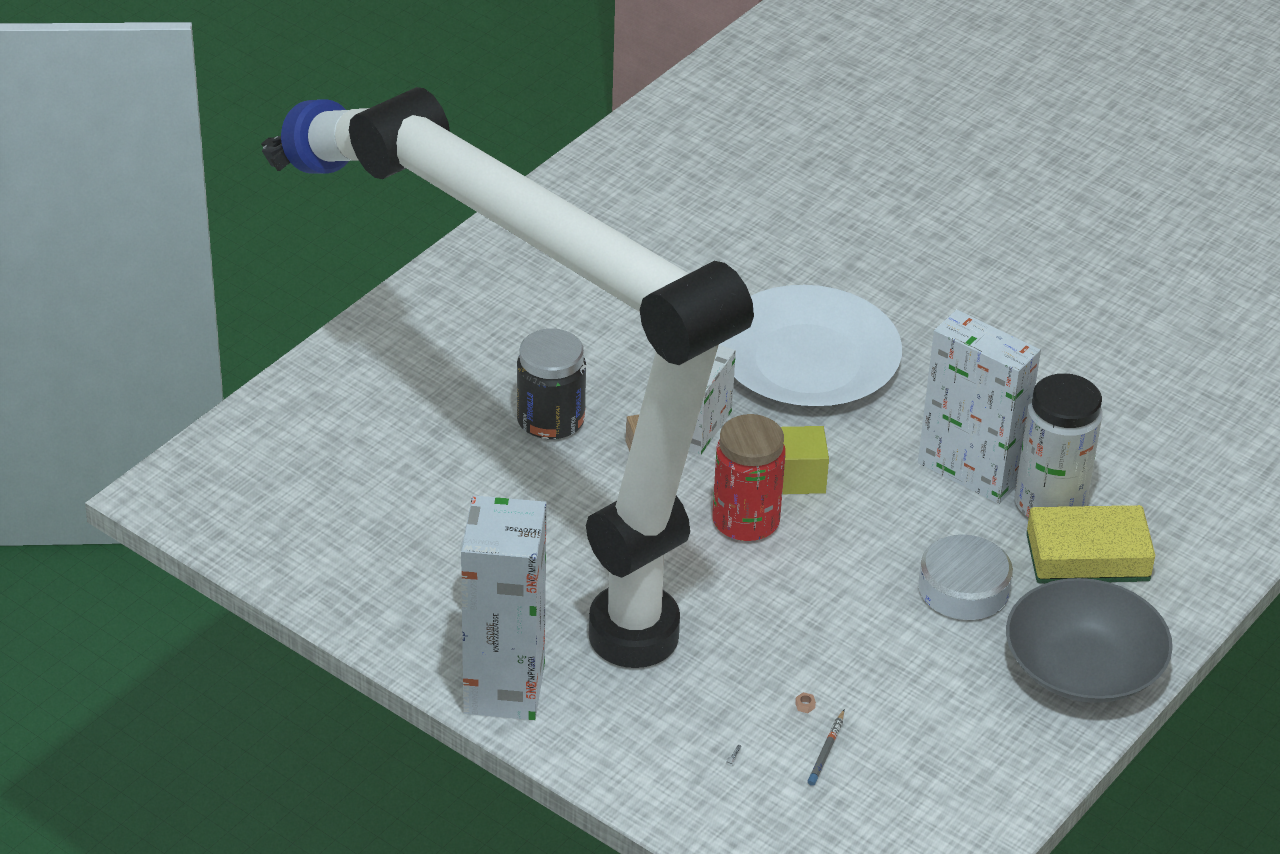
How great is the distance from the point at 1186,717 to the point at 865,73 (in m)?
0.886

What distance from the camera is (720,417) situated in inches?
117.99

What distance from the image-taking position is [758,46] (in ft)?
11.446

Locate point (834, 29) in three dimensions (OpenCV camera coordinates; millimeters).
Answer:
(223, -457, 3518)

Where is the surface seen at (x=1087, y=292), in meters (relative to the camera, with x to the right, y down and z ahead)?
(0.465, -0.140, 3.179)

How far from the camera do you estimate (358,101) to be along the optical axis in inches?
180.06

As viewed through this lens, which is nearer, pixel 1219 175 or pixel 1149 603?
pixel 1149 603

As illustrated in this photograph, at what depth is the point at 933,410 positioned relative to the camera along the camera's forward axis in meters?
2.924

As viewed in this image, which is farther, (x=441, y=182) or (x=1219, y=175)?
(x=1219, y=175)

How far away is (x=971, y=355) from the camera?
2851 mm

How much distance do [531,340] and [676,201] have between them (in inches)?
15.14

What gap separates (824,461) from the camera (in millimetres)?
2914

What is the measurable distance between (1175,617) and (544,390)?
2.076 ft

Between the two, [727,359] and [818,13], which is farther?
[818,13]

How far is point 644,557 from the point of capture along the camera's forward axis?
8.773 feet

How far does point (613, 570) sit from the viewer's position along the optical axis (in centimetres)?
269.6

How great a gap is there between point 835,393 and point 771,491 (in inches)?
8.76
